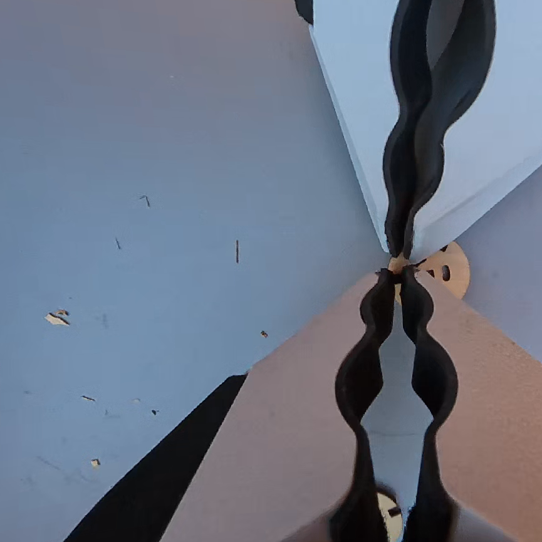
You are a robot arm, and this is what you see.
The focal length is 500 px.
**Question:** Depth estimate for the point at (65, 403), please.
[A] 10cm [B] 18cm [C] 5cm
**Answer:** B

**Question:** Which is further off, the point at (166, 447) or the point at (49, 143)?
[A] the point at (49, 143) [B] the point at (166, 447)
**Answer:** A

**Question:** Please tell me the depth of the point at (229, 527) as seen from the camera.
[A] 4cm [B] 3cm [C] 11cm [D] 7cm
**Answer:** D

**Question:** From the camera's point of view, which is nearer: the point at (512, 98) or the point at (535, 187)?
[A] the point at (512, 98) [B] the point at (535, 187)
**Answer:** A

